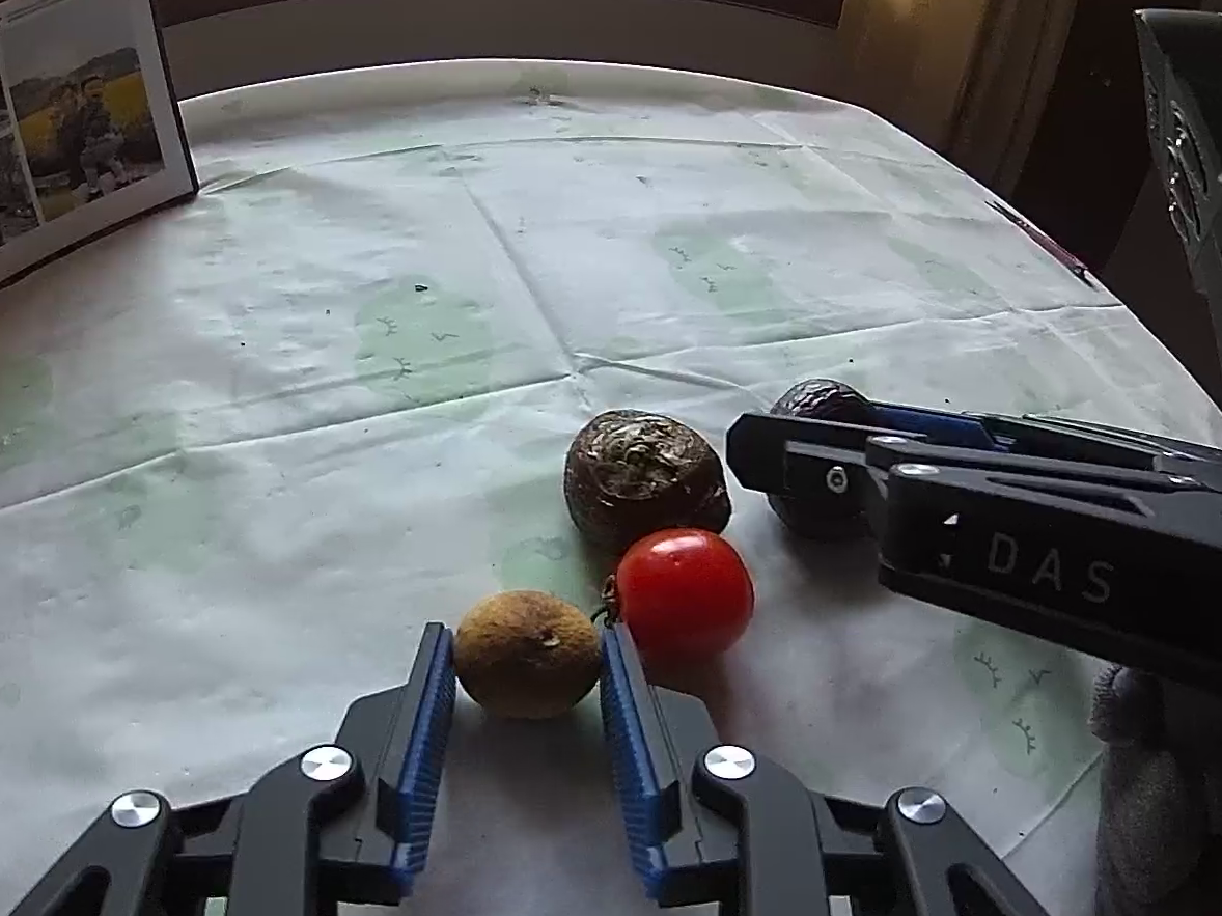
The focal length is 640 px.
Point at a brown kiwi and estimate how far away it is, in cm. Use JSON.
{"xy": [526, 649], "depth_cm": 11.0}
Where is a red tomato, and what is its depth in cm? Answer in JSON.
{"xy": [682, 584], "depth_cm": 11.8}
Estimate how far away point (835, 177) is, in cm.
33.3
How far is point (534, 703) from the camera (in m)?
0.112
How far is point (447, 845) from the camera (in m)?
0.105
